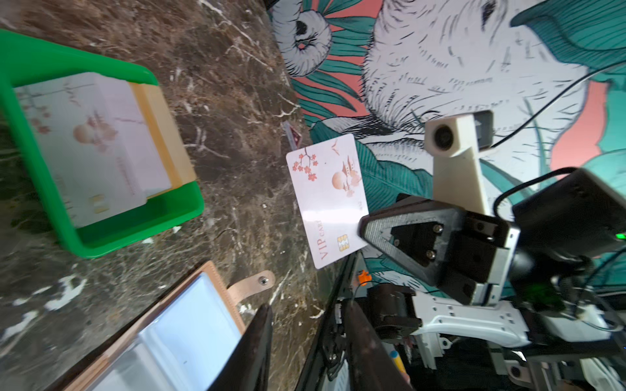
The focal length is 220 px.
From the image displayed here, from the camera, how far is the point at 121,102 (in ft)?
0.545

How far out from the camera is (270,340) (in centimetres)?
9.2

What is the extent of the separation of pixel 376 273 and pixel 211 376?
0.637 meters

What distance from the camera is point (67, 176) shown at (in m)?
0.143

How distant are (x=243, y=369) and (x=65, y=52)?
21.2cm

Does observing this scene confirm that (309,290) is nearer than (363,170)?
Yes

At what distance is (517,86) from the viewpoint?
503 mm

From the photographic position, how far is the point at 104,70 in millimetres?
168

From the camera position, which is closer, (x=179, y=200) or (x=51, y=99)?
(x=51, y=99)

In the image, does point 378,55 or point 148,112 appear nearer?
point 148,112

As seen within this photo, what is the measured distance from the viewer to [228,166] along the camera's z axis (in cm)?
31.0

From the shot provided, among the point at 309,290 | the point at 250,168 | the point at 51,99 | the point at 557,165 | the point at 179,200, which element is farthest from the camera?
the point at 557,165

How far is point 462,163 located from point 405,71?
0.489 metres

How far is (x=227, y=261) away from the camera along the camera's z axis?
0.265 m

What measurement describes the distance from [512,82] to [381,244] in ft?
1.961

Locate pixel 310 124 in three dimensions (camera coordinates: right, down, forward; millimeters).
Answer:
(13, -193, 705)

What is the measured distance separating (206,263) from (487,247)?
253mm

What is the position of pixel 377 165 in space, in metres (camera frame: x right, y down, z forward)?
(0.214, -0.066, 0.659)

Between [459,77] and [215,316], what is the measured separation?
68.0 centimetres

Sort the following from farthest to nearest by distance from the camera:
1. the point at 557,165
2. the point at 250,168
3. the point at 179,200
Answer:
1. the point at 557,165
2. the point at 250,168
3. the point at 179,200

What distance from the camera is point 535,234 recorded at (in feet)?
0.637

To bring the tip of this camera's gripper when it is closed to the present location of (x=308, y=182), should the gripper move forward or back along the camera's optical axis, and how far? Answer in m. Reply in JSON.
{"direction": "forward", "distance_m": 0.056}

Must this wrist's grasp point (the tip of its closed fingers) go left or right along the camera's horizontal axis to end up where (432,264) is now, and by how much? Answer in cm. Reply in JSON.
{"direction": "right", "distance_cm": 10.4}

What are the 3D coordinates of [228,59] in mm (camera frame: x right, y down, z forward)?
(-134, -208, 379)

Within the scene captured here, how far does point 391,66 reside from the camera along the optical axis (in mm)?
587

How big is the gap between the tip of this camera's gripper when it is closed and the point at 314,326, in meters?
0.338

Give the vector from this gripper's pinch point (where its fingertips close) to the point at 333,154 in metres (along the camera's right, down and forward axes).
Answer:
(0.019, -0.074, 0.060)
